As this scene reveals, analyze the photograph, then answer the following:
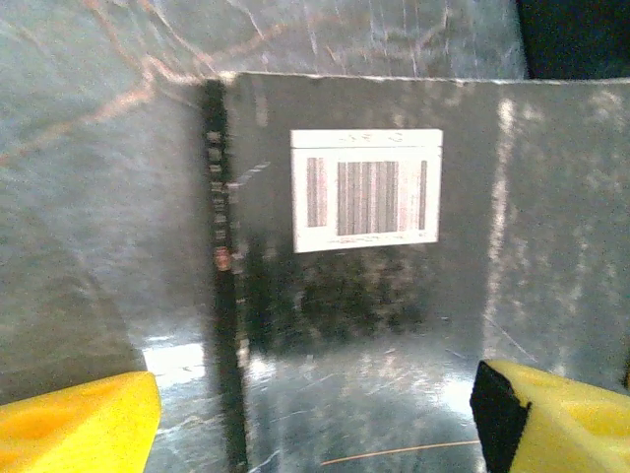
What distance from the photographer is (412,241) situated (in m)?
0.099

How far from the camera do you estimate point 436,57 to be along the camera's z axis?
0.138 meters

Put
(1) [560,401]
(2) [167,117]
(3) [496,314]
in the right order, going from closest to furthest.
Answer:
(1) [560,401], (2) [167,117], (3) [496,314]

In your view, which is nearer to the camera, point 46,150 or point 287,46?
point 46,150

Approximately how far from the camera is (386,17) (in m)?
0.121

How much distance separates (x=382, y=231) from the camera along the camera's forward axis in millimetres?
96

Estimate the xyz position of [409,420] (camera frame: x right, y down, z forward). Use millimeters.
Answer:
(28, 52, 110)

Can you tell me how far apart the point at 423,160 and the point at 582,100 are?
4.8cm

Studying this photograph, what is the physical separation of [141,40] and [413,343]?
0.099 m

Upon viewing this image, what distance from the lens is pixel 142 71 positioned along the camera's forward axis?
3.33 inches

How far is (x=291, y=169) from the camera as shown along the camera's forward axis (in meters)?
0.090

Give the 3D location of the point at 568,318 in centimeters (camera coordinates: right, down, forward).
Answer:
(8.1, 2.6, 12.1)

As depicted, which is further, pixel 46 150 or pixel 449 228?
pixel 449 228

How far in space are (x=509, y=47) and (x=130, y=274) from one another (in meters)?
0.170

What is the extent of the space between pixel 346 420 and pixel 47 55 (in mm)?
109

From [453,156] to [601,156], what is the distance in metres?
0.048

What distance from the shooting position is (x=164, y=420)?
103mm

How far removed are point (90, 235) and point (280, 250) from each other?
0.138 ft

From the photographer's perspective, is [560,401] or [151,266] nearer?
[560,401]

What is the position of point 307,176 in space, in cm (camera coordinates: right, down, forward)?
(-0.1, -1.4, 9.1)

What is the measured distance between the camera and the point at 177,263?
3.83 inches

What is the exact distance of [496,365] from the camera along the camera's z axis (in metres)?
0.085

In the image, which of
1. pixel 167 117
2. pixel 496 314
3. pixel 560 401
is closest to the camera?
pixel 560 401
